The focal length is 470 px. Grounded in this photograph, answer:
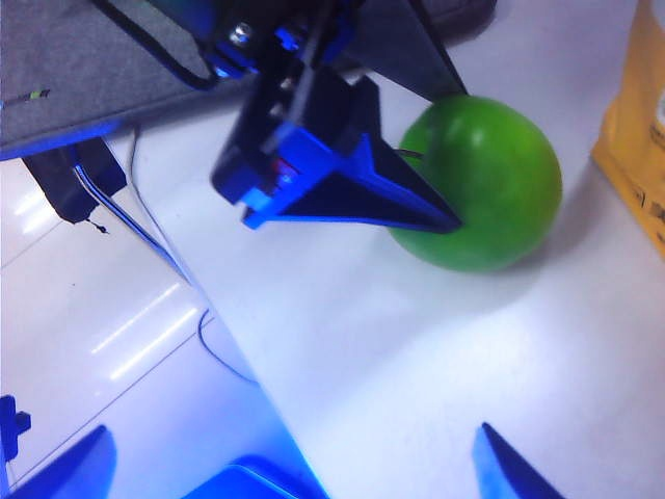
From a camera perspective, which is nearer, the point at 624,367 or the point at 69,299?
the point at 624,367

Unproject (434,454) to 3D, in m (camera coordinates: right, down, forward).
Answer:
(0.045, 0.096, 0.220)

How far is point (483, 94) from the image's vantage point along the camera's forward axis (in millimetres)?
303

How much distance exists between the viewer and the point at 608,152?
9.38 inches

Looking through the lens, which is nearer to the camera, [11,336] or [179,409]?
[179,409]

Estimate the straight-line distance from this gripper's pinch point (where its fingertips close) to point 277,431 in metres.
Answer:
0.970

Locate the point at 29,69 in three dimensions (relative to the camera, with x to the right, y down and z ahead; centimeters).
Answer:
(-25.0, -14.5, 38.2)

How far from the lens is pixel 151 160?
13.78 inches

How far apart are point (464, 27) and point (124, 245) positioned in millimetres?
1200

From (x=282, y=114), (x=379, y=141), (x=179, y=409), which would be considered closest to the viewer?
(x=282, y=114)

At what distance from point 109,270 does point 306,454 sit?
47.52 inches

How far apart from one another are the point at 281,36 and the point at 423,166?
8.6 cm

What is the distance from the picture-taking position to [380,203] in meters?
0.185

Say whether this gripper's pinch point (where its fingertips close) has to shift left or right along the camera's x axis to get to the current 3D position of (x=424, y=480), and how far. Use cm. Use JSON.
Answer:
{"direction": "right", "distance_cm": 4.8}

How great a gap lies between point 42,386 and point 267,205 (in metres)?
1.299

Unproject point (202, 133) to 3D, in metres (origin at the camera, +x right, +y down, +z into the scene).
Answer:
(-0.101, -0.084, 0.350)

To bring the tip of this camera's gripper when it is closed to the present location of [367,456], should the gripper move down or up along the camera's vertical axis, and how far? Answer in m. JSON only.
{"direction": "down", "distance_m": 0.063}

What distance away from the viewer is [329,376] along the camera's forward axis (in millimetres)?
248

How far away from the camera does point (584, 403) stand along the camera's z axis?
0.214 m

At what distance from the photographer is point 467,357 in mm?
235

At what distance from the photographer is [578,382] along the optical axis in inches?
8.61

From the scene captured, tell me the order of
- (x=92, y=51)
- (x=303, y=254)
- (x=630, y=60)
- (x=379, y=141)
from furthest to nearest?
(x=92, y=51) > (x=303, y=254) > (x=630, y=60) > (x=379, y=141)

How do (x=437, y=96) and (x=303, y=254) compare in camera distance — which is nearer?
(x=437, y=96)

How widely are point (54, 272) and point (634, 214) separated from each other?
1.438 m

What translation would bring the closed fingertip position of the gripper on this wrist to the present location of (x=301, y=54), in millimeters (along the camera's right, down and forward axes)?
(-3, -98, 54)

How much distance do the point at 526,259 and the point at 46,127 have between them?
34.8cm

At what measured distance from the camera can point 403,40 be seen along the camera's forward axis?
8.45 inches
